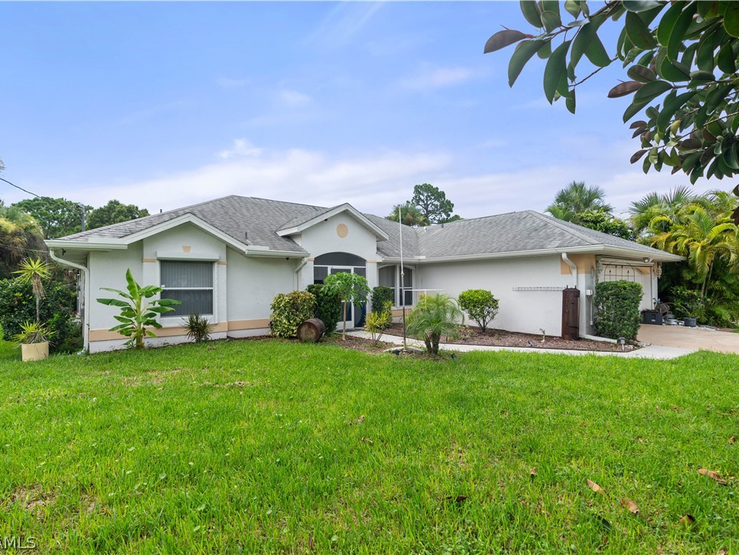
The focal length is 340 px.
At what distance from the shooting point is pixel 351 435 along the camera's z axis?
4376 mm

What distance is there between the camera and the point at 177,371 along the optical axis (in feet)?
25.2

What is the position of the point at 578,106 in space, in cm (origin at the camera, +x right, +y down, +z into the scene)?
(131, -107, 219)

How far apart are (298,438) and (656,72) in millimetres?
4762

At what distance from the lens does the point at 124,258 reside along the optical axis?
10.2m

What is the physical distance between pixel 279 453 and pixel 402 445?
1.45m

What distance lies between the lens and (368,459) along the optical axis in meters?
3.83

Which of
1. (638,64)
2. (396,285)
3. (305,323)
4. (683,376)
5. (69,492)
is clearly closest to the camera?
(638,64)

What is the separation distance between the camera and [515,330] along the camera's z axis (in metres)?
13.7

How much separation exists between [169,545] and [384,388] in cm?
418

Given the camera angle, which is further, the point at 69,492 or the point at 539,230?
the point at 539,230

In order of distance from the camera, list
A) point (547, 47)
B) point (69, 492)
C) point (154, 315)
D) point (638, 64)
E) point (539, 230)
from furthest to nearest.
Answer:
point (539, 230) → point (154, 315) → point (69, 492) → point (638, 64) → point (547, 47)

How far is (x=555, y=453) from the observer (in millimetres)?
3937

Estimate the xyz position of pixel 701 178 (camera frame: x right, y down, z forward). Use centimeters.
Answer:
(272, -81, 289)

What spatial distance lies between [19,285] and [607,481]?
1412 cm

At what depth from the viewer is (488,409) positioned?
208 inches

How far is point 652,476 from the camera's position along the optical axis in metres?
3.52

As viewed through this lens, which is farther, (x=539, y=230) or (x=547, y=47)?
(x=539, y=230)

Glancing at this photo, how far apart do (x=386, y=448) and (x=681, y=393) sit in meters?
5.49

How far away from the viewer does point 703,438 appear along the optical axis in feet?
14.2

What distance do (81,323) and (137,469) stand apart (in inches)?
446

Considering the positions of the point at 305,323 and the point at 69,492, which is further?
the point at 305,323

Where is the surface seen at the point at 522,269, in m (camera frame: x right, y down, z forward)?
(5.91, -0.30, 13.39)
